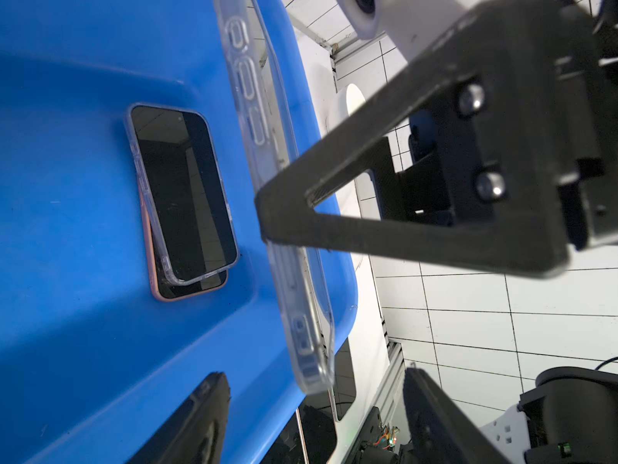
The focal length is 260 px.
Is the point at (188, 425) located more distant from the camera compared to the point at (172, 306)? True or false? False
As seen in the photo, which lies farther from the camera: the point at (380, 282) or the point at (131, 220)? The point at (380, 282)
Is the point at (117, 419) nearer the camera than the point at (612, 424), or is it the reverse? The point at (117, 419)
